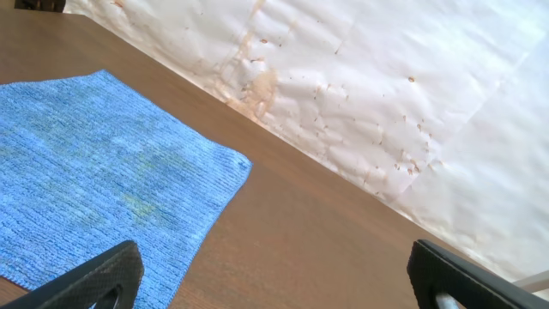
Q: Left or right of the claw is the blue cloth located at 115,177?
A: Left
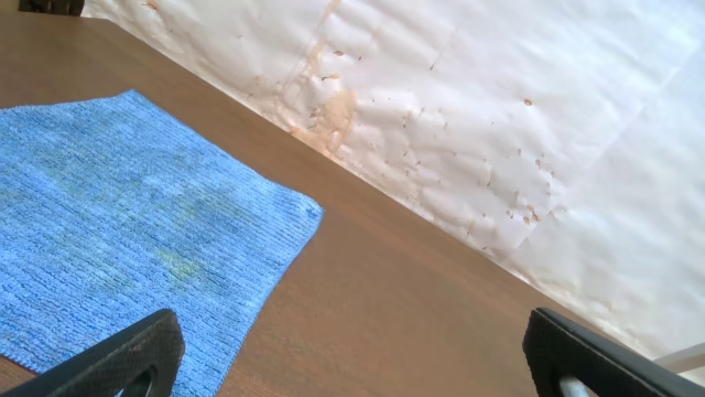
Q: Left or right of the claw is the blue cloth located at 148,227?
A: Left
